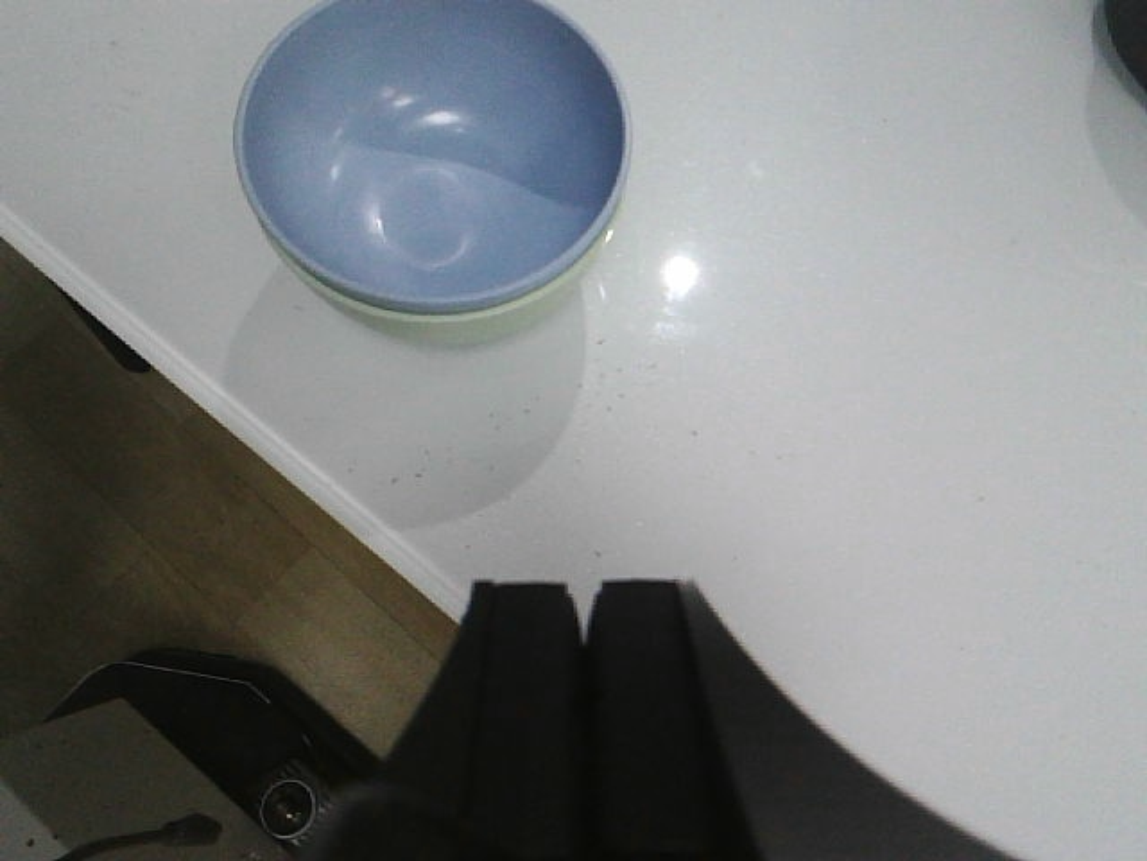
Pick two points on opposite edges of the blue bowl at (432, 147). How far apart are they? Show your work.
Actual size ≈ 13.1 cm
Edges: (237, 160), (622, 160)
Size in pixels = 622 − 237 = 385 px
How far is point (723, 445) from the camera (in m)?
0.341
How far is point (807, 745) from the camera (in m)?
0.081
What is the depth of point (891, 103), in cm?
41.3
